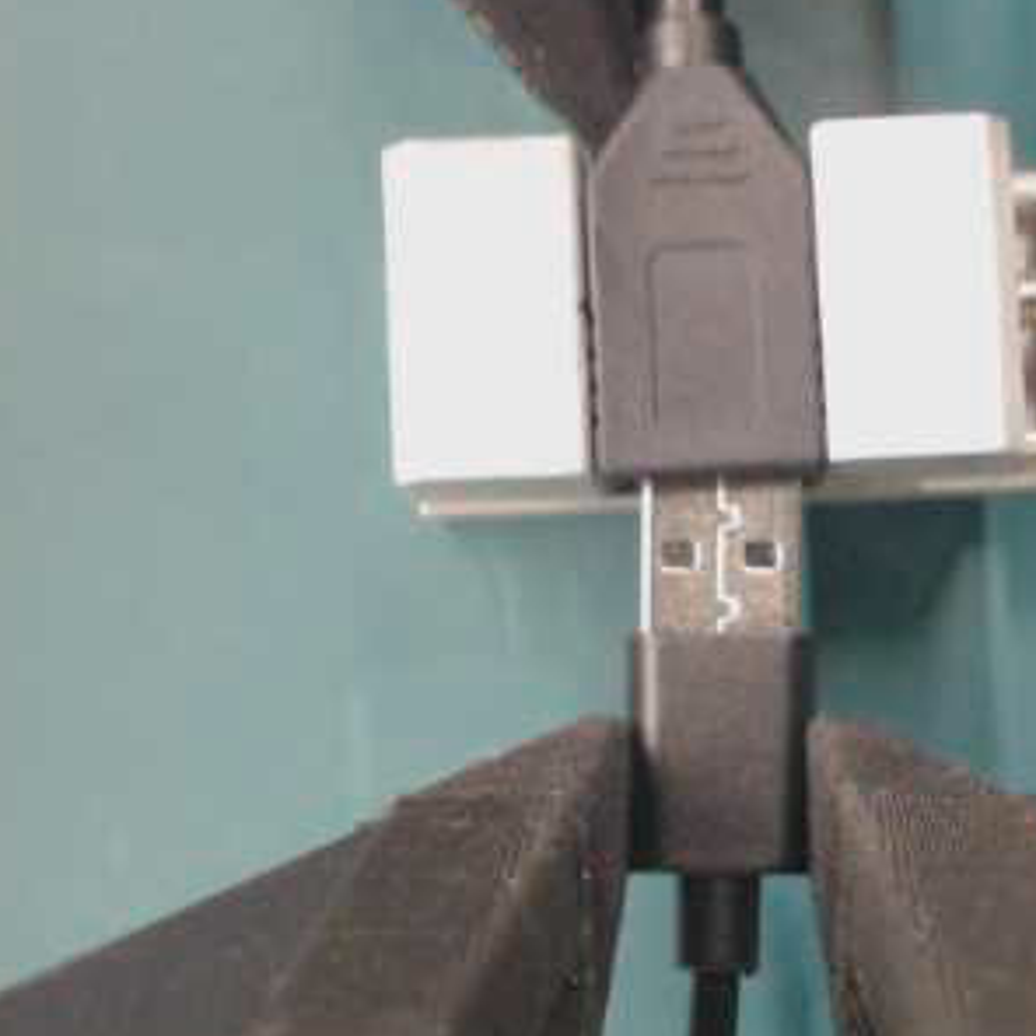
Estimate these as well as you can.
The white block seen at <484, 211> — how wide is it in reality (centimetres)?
~1.4 centimetres.
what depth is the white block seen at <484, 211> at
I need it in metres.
~0.155 metres.
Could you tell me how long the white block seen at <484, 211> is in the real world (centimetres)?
~2.4 centimetres.
